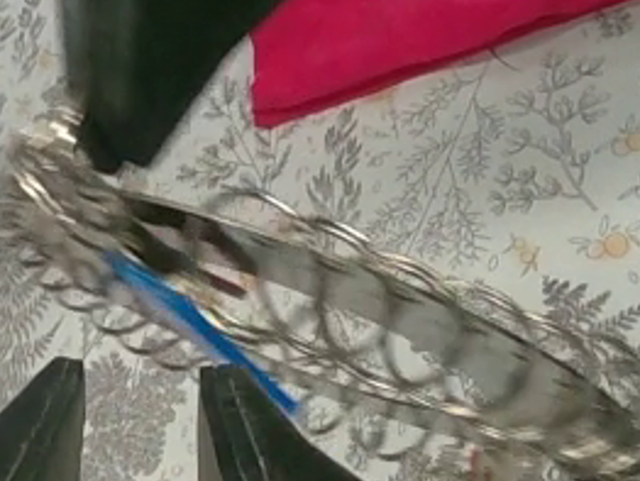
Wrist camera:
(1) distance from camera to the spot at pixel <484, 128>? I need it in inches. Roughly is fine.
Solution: 22 in
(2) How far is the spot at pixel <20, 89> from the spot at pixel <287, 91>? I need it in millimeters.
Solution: 284 mm
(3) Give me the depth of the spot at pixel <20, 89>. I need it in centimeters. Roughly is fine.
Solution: 78 cm
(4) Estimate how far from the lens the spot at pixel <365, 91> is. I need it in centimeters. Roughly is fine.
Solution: 61 cm
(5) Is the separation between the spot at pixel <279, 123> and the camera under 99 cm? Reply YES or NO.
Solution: YES
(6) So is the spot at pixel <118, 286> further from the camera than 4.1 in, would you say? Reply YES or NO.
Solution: YES
